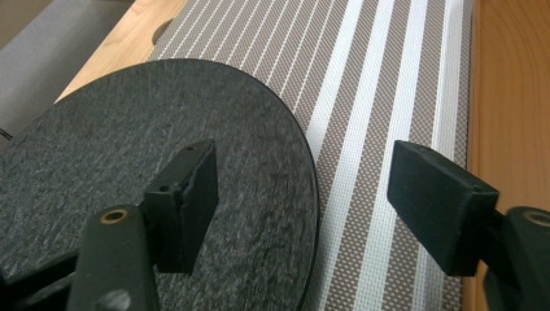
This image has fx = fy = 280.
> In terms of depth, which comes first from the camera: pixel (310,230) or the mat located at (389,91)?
pixel (310,230)
